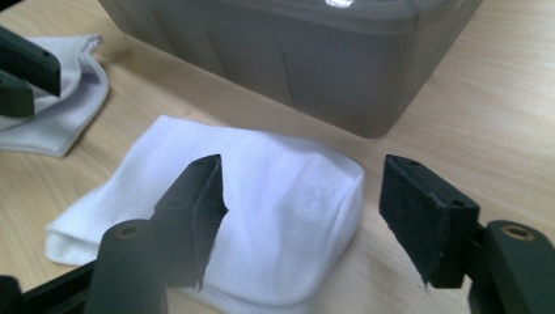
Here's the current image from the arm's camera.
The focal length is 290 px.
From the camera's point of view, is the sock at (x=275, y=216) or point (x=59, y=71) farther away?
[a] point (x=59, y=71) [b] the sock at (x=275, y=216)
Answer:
[a]
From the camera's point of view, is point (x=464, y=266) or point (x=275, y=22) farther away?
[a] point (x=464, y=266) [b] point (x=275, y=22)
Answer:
[b]
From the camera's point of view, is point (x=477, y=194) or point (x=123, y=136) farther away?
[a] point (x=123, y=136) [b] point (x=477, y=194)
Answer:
[a]
